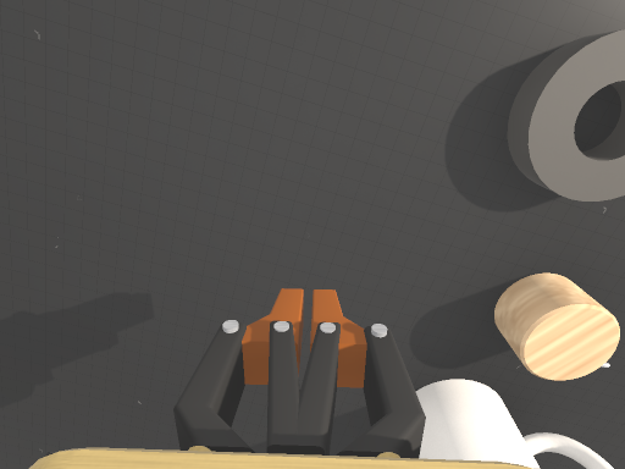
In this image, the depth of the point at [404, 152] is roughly 176 mm.
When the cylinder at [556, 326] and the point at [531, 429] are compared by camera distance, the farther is the point at [531, 429].
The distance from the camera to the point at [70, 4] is 155 mm.
